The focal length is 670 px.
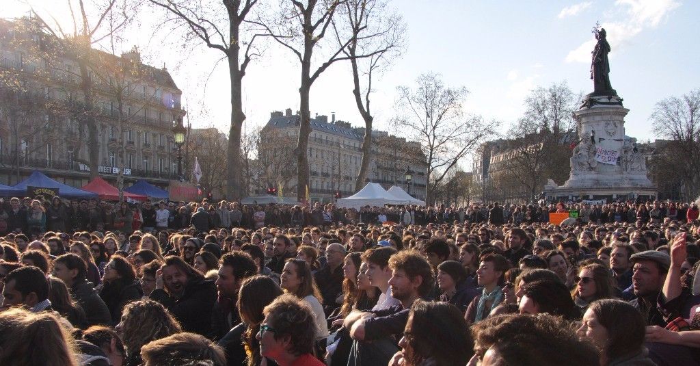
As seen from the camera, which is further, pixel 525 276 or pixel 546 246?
pixel 546 246

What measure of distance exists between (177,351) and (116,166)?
65025 mm

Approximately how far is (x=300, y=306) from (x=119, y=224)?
17.7 metres

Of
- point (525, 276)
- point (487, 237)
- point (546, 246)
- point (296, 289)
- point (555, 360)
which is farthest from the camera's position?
point (487, 237)

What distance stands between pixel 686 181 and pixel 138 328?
7131 centimetres

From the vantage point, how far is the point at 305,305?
392 cm

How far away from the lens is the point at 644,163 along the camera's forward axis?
4244 centimetres

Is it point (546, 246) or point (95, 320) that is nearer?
point (95, 320)

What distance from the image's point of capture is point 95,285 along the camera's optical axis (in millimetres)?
8703

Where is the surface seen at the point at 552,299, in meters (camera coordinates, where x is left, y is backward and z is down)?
(-1.24, -4.07, 0.71)

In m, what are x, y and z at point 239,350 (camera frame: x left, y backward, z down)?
(0.84, -5.05, 1.27)

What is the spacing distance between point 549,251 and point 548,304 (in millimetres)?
3886

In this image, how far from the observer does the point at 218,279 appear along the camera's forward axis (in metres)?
6.00

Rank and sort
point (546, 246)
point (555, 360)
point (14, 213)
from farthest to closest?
1. point (14, 213)
2. point (546, 246)
3. point (555, 360)

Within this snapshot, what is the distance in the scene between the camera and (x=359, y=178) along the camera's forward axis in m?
34.8

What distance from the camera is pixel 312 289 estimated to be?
5988 millimetres

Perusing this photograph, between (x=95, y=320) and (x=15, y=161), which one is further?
(x=15, y=161)

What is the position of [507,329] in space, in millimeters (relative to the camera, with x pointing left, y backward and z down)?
(-507, -2141, 470)

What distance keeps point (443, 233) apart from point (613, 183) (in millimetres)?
29955

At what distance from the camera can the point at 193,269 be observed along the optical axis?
637 cm

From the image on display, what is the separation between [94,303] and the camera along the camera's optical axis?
636cm

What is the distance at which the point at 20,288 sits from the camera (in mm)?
5219

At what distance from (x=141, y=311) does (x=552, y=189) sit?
1657 inches
